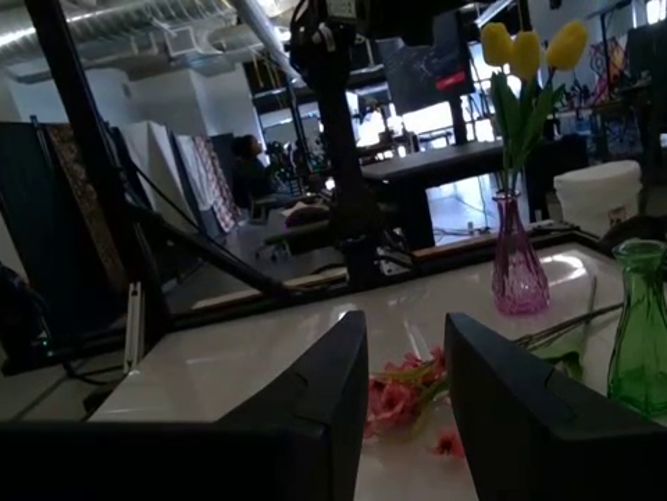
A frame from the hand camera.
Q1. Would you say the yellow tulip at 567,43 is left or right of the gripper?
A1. right

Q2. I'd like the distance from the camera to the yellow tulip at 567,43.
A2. 442mm

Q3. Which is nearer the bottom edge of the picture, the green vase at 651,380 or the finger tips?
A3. the green vase at 651,380

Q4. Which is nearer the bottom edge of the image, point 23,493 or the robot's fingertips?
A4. point 23,493

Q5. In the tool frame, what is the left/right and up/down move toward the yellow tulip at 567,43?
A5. right by 189mm, up by 93mm

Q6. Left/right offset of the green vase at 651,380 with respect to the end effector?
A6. right by 207mm

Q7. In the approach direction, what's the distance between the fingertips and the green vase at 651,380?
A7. 190mm

